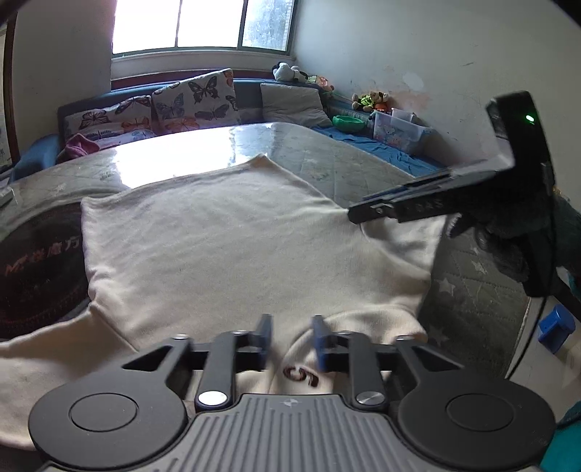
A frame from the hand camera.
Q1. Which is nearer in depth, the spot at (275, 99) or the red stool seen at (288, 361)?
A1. no red stool in this image

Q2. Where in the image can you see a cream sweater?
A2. (225, 232)

